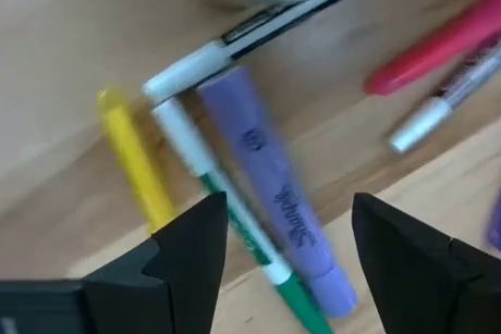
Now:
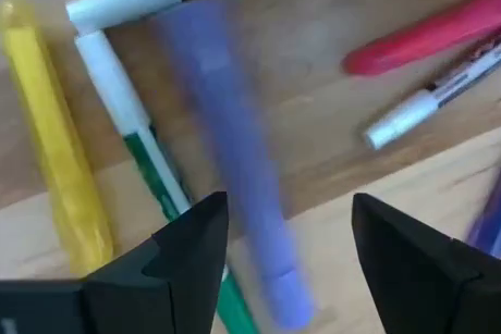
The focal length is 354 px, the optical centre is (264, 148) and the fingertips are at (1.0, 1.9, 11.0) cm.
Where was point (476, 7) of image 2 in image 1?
[471, 18]
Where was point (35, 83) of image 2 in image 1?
[127, 145]
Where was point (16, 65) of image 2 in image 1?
[113, 135]
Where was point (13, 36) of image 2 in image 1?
[109, 114]
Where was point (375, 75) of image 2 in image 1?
[390, 93]
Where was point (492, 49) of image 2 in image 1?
[490, 51]
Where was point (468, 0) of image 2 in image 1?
[464, 13]
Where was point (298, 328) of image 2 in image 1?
[344, 315]
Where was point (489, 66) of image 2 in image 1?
[490, 68]
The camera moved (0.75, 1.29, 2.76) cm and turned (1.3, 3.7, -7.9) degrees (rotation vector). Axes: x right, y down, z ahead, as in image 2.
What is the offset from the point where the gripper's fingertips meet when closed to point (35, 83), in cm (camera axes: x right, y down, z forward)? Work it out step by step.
Match in image 1: (127, 145)
Lens distortion: small
With the camera's turn undone = (127, 145) rotated by (-1.3, -3.7, 7.9) degrees = (101, 132)
Disparity in x = 101 - 35 = 66 px
Pixels from centre = 101 - 264 = -163 px
Depth = (focal length * move right - pixels from centre * move ahead) / disparity = (354 * 0.75 - (-163) * 2.76) / 66 = (265.5 - (-449.88)) / 66 = 715.38 / 66 = 10.8 cm
Right of the camera = (x - centre x) * depth / focal length = (35 - 264) * 10.8 / 354 = -7.0 cm
Down from the camera = (y - centre y) * depth / focal length = (83 - 148) * 10.8 / 354 = -2.0 cm
From the fingertips = (right, down, depth) - fingertips = (-7.0, -2.0, 10.8) - (1.0, 1.9, 11.0) = (-8.0, -3.9, -0.2) cm
Would the fingertips close on that exact spot? no
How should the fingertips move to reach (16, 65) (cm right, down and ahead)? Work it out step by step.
Match in image 1: (113, 135)
Lens distortion: small
With the camera's turn undone = (113, 135) rotated by (-1.3, -3.7, 7.9) degrees = (88, 120)
Disparity in x = 88 - 16 = 72 px
Pixels from centre = 88 - 264 = -176 px
Depth = (focal length * move right - pixels from centre * move ahead) / disparity = (354 * 0.75 - (-176) * 2.76) / 72 = (265.5 - (-485.76)) / 72 = 751.26 / 72 = 10.4 cm
Right of the camera = (x - centre x) * depth / focal length = (16 - 264) * 10.4 / 354 = -7.3 cm
Down from the camera = (y - centre y) * depth / focal length = (65 - 148) * 10.4 / 354 = -2.4 cm
From the fingertips = (right, down, depth) - fingertips = (-7.3, -2.4, 10.4) - (1.0, 1.9, 11.0) = (-8.3, -4.3, -0.6) cm
Would the fingertips close on that exact spot? no
